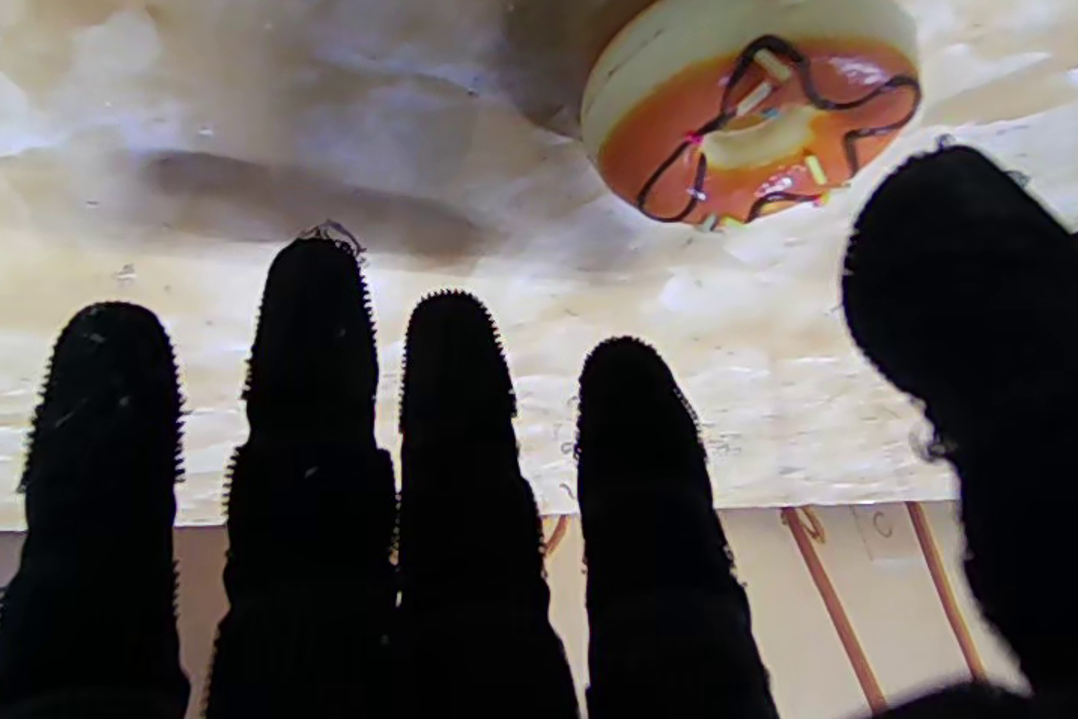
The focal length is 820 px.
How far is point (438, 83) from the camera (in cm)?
12.7
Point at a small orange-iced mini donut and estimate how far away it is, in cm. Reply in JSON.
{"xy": [749, 101], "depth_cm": 10.7}
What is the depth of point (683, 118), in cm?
11.1
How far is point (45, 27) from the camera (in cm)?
10.9
